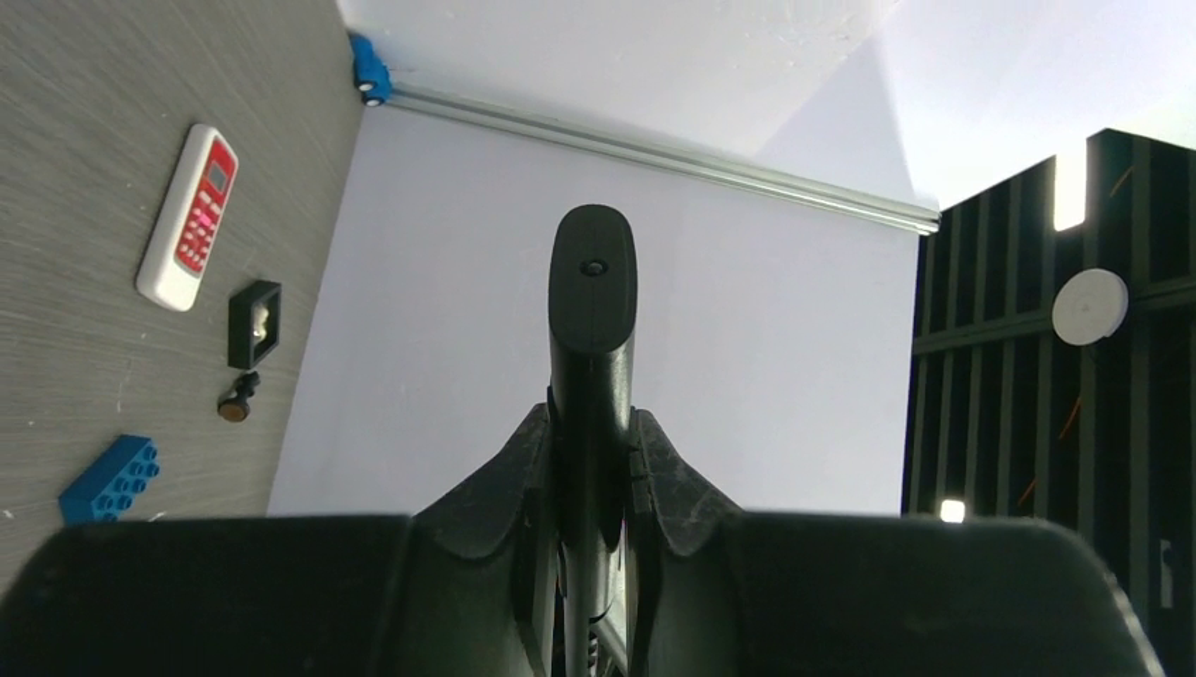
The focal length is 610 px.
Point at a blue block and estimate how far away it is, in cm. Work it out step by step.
Pixel: (98, 497)
Edges: (91, 464), (131, 504)
Size in pixels = √((131 - 91)² + (504 - 464)²) = 57 px
Physical size ≈ 3.6 cm
Depth = focal length × physical size / size in pixels = 610 × 3.6 / 57 = 38.5 cm
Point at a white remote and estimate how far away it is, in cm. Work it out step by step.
Pixel: (172, 264)
Edges: (160, 304), (218, 131)
Size in pixels = √((218 - 160)² + (304 - 131)²) = 182 px
Physical size ≈ 13.4 cm
Depth = focal length × physical size / size in pixels = 610 × 13.4 / 182 = 44.9 cm
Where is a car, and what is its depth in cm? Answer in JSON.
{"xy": [371, 74], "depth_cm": 79.7}
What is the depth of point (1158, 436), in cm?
170.6
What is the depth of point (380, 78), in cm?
81.3
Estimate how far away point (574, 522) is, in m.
0.123
